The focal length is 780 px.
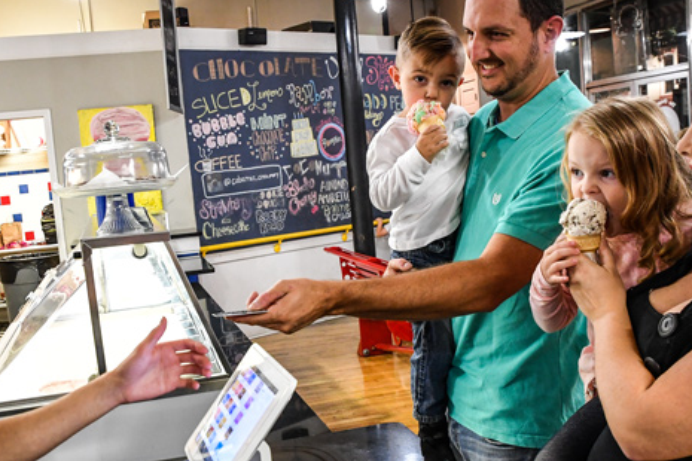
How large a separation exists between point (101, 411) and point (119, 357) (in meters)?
0.67

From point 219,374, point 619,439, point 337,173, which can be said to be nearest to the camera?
point 619,439

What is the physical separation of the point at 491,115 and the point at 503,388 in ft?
2.46

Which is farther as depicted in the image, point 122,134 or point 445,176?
point 122,134

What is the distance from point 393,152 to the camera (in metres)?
3.31

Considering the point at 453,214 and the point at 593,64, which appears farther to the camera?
the point at 593,64

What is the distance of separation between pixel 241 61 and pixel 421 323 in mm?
5776

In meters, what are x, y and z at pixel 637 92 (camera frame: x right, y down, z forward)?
(3.15, -1.48, 8.67)

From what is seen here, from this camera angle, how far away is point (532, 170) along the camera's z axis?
189cm

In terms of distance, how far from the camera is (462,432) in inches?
81.5

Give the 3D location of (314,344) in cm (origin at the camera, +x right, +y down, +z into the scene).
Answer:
(-30, 110, 748)

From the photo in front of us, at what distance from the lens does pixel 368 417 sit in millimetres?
5101

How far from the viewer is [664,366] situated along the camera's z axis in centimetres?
119

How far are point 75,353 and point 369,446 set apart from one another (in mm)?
1036

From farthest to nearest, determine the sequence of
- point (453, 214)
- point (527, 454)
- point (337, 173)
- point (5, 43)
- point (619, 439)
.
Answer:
point (337, 173) → point (5, 43) → point (453, 214) → point (527, 454) → point (619, 439)

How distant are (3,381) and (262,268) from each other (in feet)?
19.5

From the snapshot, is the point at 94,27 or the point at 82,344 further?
the point at 94,27

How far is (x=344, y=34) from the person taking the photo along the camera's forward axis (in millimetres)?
7505

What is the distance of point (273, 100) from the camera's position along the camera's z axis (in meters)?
8.27

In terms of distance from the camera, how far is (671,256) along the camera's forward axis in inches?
68.4

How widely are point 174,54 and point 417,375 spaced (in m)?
4.93

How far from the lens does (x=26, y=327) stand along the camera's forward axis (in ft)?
9.34

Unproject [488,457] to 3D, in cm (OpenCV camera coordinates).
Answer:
(36, 57, 196)
